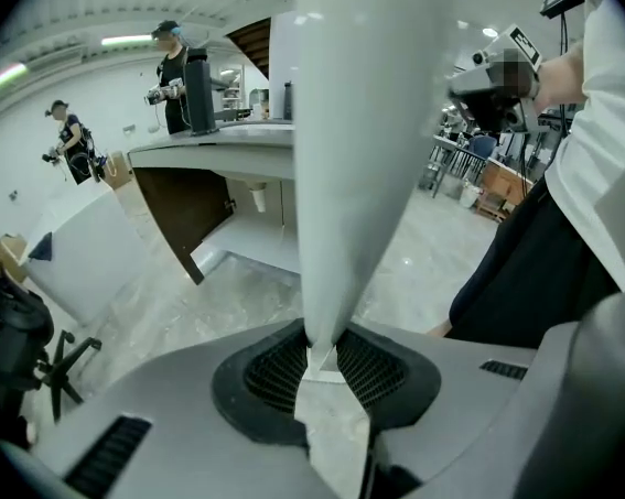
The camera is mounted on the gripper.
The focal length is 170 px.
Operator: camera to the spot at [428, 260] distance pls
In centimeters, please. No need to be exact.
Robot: 108 cm
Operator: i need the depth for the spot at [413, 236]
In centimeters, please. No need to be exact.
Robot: 128 cm
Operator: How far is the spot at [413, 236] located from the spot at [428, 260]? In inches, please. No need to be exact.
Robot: 11 in
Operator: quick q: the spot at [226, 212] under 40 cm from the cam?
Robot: nope
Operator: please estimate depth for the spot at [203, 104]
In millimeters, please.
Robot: 227 mm
